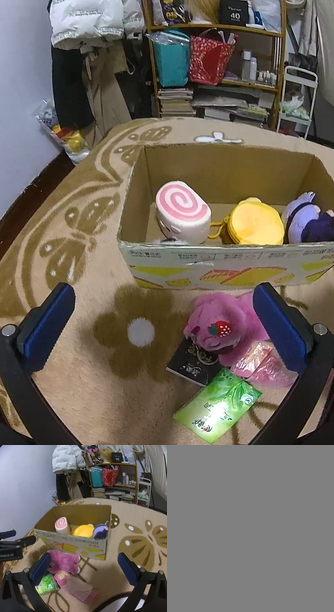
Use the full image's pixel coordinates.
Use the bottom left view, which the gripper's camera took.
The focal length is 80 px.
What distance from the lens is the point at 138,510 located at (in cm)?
38.7

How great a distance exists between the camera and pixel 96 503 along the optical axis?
0.515m

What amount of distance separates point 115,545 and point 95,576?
126 mm

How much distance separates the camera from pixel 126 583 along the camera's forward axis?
6.07 inches

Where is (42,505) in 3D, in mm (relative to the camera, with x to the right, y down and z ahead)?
(-669, -373, 1127)

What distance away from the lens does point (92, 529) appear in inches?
10.63

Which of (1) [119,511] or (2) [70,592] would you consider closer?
(2) [70,592]

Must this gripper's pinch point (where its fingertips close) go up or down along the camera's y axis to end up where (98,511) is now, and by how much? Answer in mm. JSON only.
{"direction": "up", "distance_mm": 99}

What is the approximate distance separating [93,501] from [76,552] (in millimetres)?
429

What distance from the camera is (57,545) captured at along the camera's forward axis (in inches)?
10.03

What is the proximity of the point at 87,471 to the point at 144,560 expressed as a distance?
1.398 meters

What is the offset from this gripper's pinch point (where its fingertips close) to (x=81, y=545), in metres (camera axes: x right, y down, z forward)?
(-0.007, 0.002, 0.065)

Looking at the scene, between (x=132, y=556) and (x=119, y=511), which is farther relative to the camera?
(x=119, y=511)

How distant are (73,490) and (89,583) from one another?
4.050ft

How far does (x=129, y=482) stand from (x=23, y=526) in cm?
168.7

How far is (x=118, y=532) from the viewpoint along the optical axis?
0.294 m

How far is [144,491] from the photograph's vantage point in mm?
759

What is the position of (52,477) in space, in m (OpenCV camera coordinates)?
(-0.517, -0.871, 1.061)

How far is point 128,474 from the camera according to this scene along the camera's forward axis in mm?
854

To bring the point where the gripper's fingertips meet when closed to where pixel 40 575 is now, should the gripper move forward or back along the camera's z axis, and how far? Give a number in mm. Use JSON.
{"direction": "back", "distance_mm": 61}

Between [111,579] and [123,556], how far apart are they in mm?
140

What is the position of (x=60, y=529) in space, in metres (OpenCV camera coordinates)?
(-0.088, 0.004, 0.288)

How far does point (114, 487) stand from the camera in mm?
974

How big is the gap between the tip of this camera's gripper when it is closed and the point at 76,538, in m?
0.056

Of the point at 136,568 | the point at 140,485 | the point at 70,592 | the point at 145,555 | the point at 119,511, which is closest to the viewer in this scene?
the point at 136,568

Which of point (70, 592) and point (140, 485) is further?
point (140, 485)

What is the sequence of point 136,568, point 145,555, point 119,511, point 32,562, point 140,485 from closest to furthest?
point 136,568 < point 145,555 < point 32,562 < point 119,511 < point 140,485
